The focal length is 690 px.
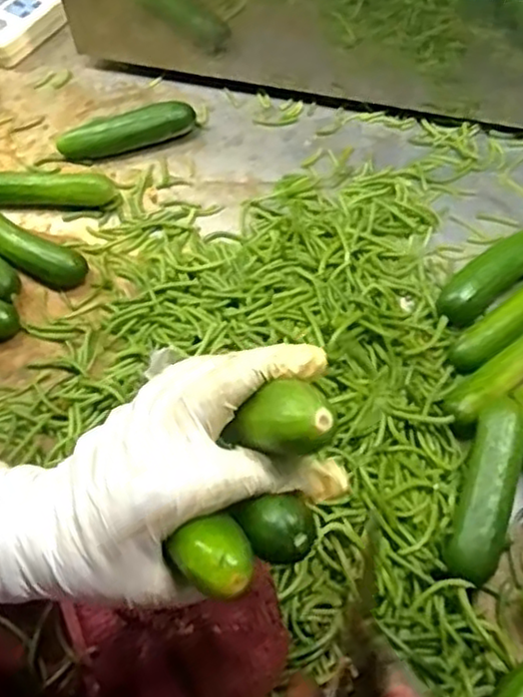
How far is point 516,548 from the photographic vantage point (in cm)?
48.6

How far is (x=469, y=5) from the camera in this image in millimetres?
715

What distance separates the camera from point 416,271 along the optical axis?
57.5 cm

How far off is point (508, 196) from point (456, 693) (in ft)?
1.28

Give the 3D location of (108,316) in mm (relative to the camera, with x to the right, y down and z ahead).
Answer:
(-126, -27, 560)

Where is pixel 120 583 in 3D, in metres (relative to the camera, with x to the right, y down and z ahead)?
(-0.060, 0.099, 0.301)

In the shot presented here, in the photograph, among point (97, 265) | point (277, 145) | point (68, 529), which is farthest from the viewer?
point (277, 145)

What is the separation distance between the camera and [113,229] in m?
0.60

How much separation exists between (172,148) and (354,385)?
297mm

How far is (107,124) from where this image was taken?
2.028 feet

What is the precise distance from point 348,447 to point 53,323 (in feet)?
0.84

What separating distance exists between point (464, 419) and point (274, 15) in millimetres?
478

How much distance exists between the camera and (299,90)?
664 mm

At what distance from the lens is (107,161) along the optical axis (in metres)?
0.63

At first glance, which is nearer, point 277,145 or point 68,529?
point 68,529

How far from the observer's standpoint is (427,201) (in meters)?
0.61

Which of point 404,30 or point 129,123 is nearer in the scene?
point 129,123

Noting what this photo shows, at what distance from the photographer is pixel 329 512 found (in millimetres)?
456

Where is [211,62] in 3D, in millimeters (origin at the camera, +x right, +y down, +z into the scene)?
(-50, -289, 665)

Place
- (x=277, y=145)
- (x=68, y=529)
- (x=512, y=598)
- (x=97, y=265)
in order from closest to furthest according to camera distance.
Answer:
(x=68, y=529)
(x=512, y=598)
(x=97, y=265)
(x=277, y=145)

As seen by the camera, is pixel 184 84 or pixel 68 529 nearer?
pixel 68 529

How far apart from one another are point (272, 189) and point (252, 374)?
343 mm

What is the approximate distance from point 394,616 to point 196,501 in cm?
22.2
